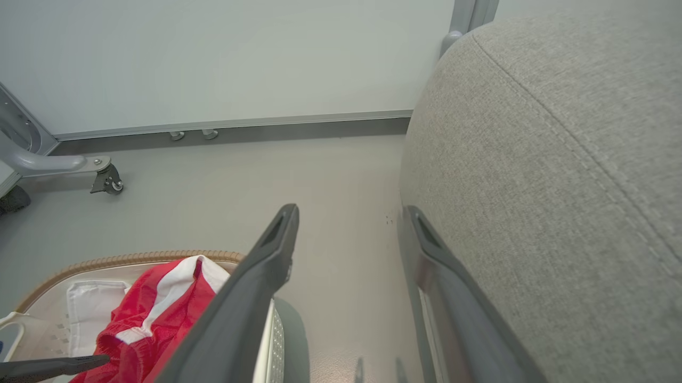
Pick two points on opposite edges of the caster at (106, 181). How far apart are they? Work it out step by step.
Real size ≈ 6.4 cm
Edges: (106, 192), (108, 165)
Size in pixels = √((108 - 106)² + (192 - 165)²) = 27 px
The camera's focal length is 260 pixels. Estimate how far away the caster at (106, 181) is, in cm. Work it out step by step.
Depth = focal length · real size / size in pixels = 260 · 6.4 / 27 = 61.6 cm
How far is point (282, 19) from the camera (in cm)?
48.5
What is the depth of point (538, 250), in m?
0.132
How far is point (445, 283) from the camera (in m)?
0.075
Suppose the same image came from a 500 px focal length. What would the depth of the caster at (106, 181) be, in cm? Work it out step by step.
Depth = focal length · real size / size in pixels = 500 · 6.4 / 27 = 118.5 cm
